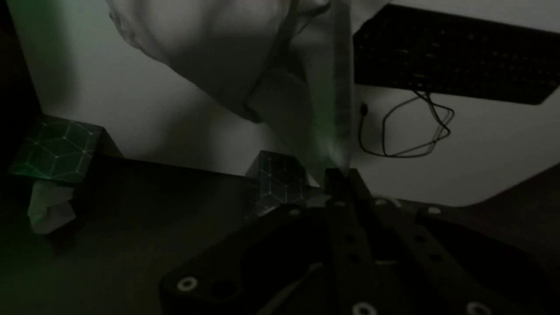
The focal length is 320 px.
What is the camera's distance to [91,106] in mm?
594

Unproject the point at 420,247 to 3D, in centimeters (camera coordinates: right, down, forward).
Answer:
(4.0, 2.6, 9.4)

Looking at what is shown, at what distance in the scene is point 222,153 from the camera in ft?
2.465

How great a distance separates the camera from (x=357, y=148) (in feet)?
2.525

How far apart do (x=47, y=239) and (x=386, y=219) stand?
0.667 m

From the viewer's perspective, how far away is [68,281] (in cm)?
55.4

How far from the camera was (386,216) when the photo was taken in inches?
4.68

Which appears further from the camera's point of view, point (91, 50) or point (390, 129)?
point (390, 129)

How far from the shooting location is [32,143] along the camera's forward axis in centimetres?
57.2

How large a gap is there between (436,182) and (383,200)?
92.0 centimetres

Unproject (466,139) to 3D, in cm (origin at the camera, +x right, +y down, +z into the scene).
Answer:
(44.1, -4.5, 76.9)

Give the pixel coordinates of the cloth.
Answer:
(219, 57)

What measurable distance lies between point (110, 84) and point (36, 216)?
0.257m

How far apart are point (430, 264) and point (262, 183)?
62.3cm

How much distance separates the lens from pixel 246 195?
2.551ft

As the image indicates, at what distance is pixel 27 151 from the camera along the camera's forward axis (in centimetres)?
56.1

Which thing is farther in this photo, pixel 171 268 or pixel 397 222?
pixel 171 268

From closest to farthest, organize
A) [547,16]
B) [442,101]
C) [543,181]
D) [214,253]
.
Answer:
[214,253]
[547,16]
[442,101]
[543,181]
